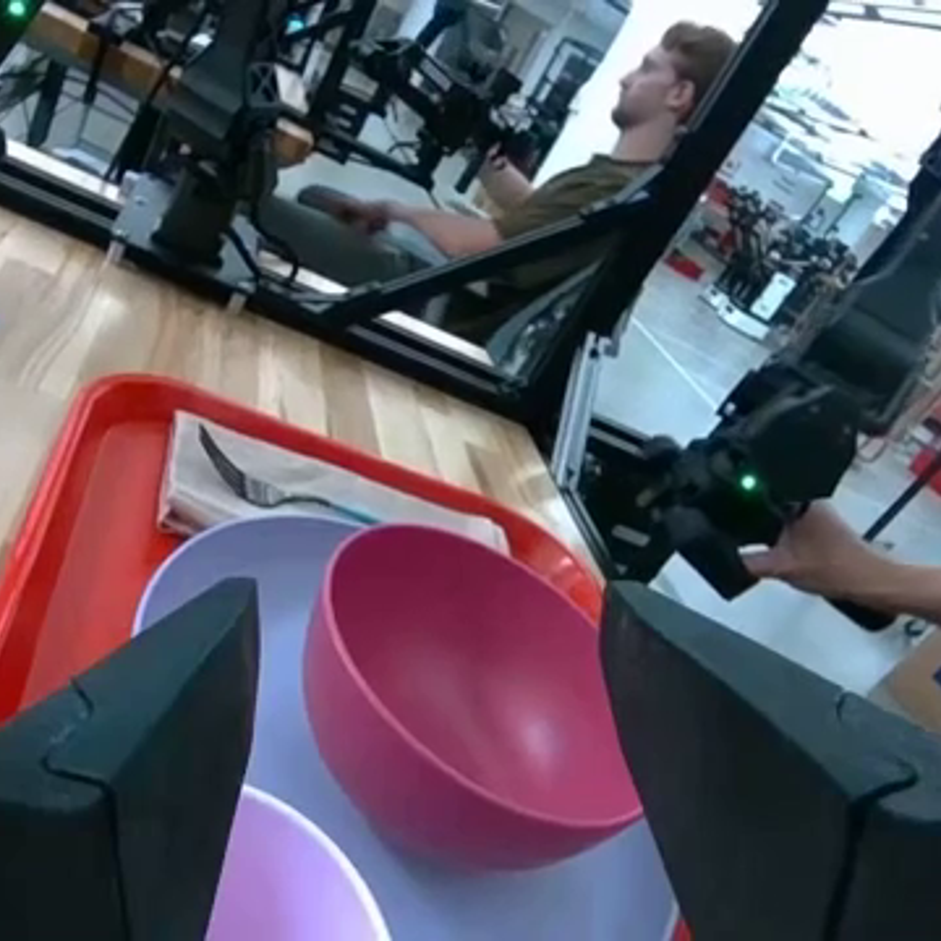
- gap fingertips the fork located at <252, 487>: 39 cm.
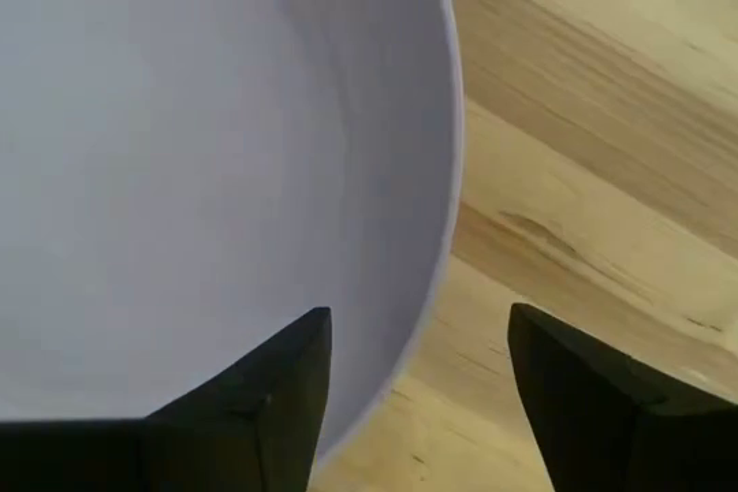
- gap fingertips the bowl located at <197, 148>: 9 cm.
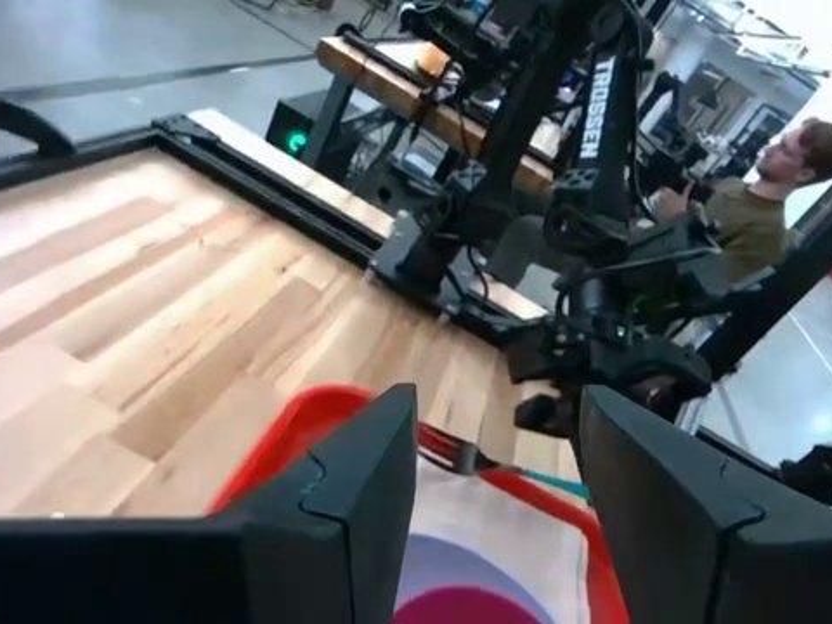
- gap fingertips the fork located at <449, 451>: 42 cm.
